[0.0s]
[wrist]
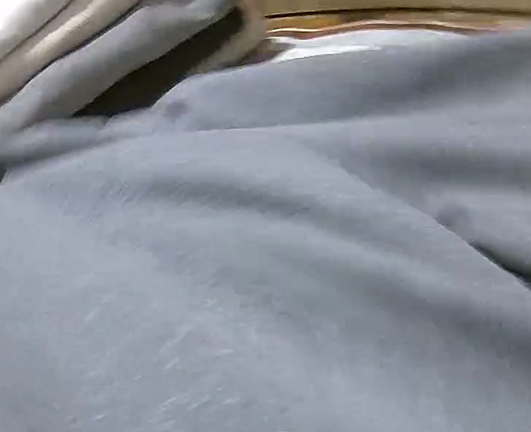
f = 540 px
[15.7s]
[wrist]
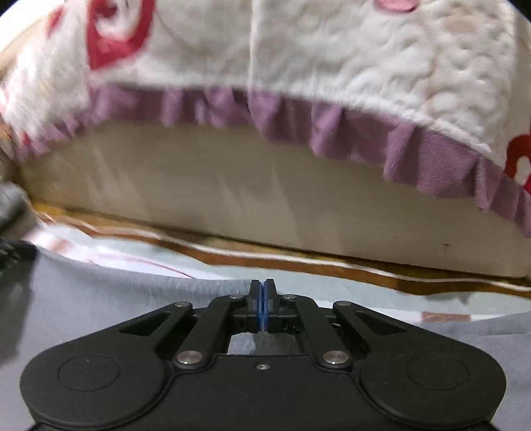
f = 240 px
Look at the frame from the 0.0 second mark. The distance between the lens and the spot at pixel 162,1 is 57.3cm.
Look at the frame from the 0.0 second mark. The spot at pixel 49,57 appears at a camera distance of 51.3cm.
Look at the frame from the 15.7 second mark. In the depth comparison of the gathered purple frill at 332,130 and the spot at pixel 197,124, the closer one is the gathered purple frill at 332,130.
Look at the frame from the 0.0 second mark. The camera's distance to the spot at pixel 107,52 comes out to 52.4cm.
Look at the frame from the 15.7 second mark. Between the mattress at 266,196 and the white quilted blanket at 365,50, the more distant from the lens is the mattress.
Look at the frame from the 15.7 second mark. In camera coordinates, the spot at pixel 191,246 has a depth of 33.1cm.
